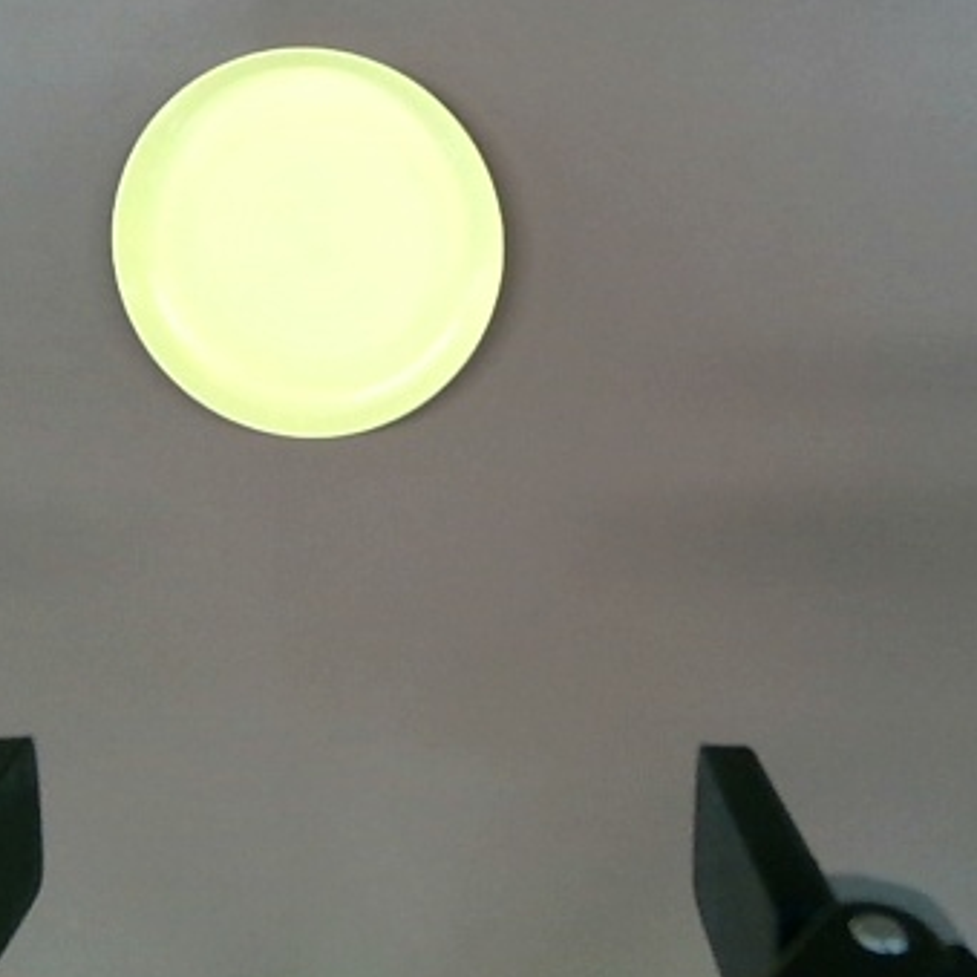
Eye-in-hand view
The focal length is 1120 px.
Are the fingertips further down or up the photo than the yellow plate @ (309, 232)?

down

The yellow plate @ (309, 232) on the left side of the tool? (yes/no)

yes

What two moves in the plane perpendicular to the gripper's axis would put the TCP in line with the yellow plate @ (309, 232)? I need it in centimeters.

5.5 left and 8.1 up

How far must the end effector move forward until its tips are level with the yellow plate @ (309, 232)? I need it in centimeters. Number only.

38.5

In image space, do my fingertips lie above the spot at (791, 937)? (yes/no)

yes

